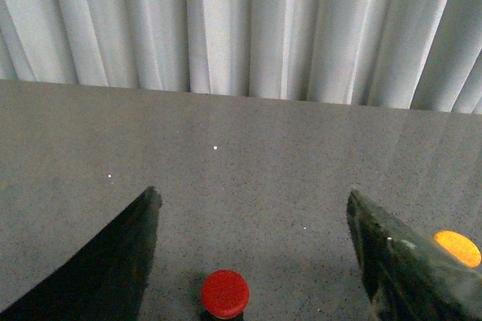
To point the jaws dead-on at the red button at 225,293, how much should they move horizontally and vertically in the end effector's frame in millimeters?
5 mm to the left, 165 mm down
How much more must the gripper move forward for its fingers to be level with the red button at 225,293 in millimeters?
About 76 mm
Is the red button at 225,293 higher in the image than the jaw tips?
No
